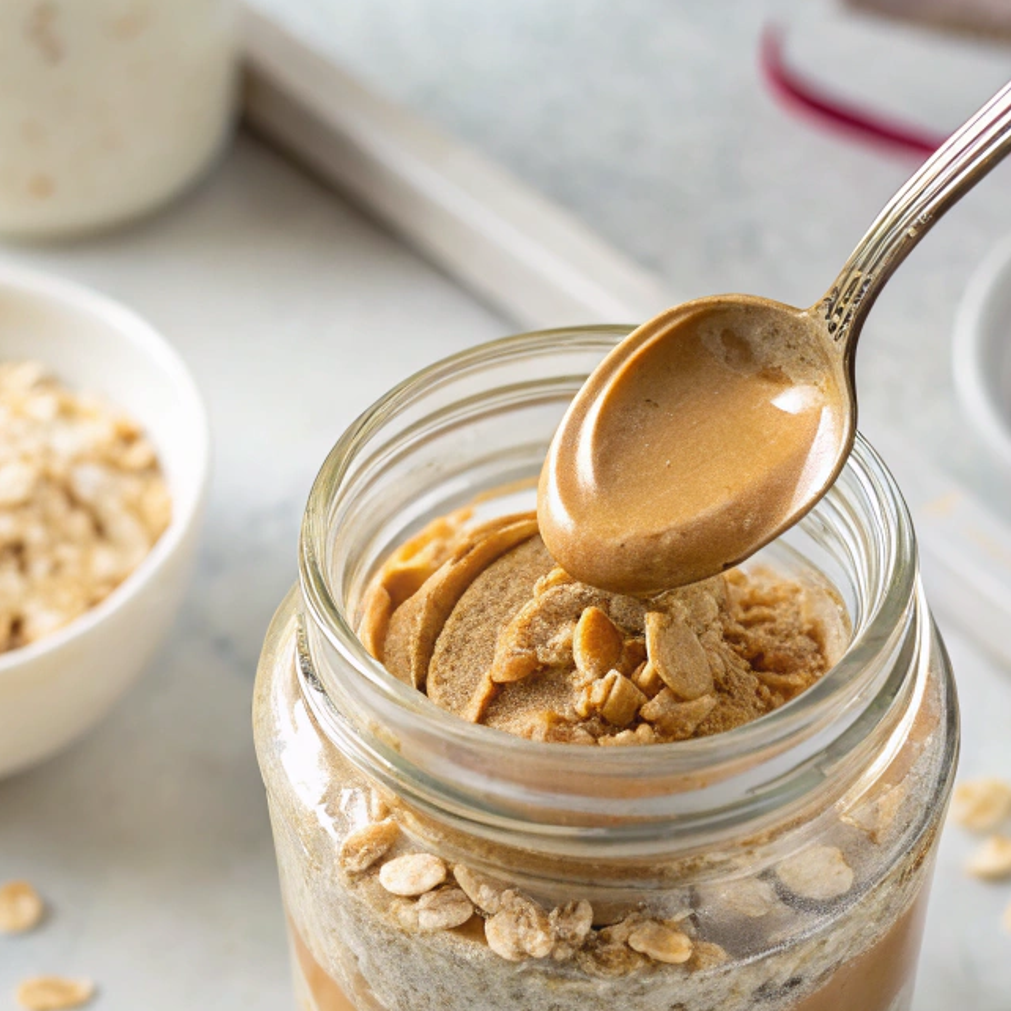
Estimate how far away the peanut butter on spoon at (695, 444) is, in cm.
52.1
